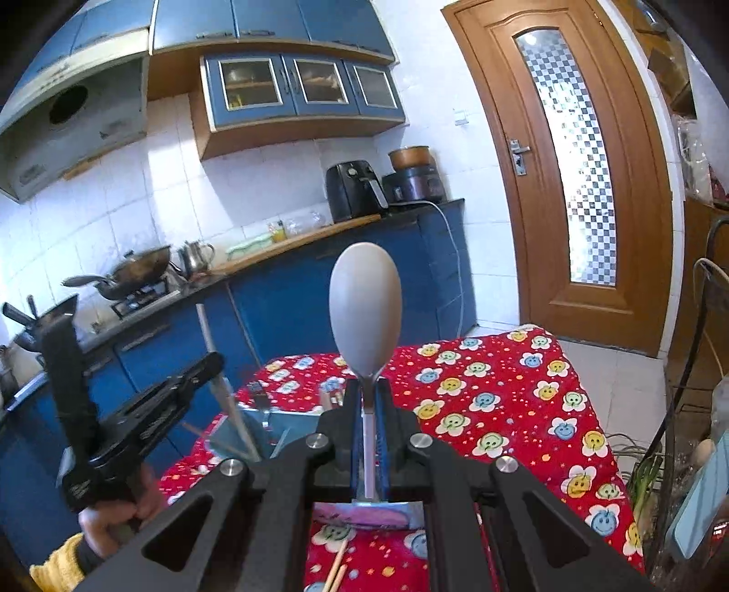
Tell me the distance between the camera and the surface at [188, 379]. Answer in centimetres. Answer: 17.9 cm, roughly.
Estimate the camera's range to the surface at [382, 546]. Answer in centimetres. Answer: Around 18.7 cm.
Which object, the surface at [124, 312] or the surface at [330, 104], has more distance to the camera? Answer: The surface at [330, 104] is further away.
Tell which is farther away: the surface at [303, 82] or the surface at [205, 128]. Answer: The surface at [303, 82] sits farther back.
